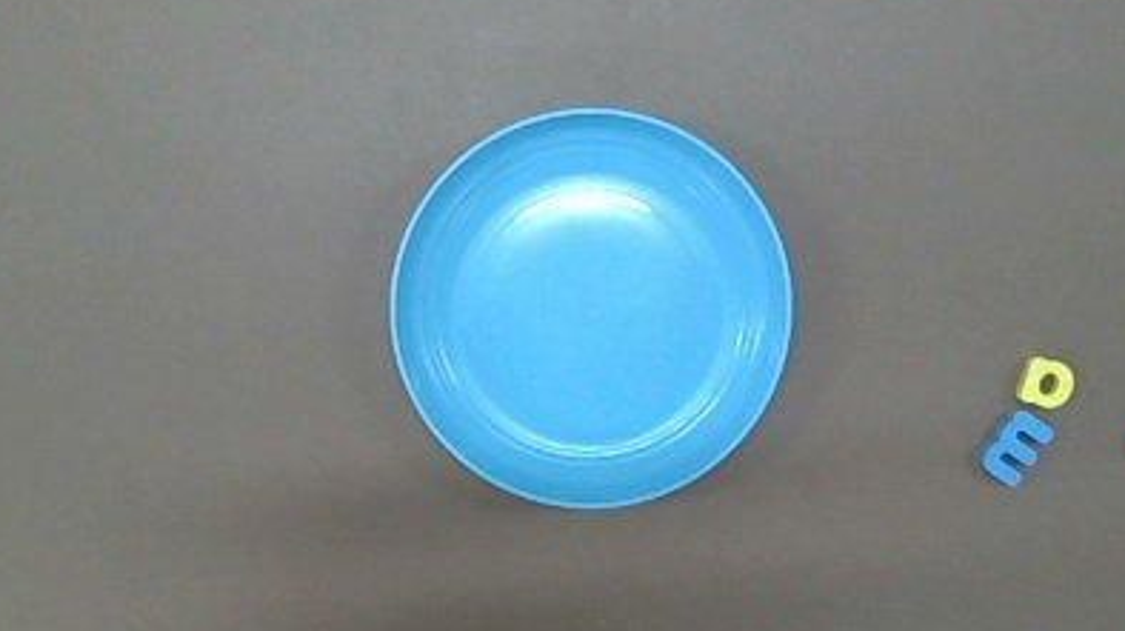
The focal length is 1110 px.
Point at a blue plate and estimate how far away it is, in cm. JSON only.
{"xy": [592, 284], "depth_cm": 56.0}
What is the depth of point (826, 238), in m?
0.562
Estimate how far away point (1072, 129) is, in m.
0.552
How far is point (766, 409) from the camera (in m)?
0.575
